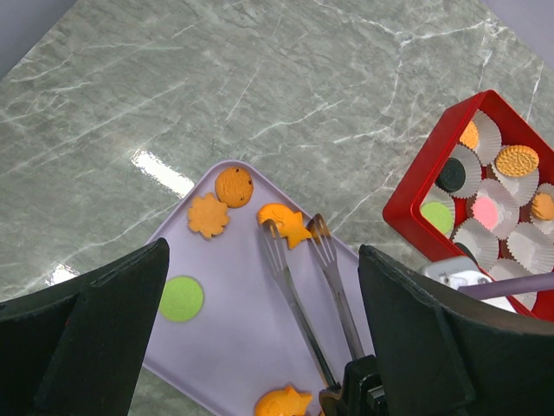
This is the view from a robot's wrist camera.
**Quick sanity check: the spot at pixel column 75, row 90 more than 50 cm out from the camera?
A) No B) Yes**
A

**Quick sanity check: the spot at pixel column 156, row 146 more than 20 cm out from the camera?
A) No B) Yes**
B

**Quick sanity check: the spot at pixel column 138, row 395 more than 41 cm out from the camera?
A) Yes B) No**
B

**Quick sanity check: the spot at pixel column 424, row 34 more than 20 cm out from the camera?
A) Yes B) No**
A

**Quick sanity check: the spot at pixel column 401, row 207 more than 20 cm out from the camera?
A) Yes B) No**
A

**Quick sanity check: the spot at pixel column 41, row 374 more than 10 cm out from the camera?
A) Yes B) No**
B

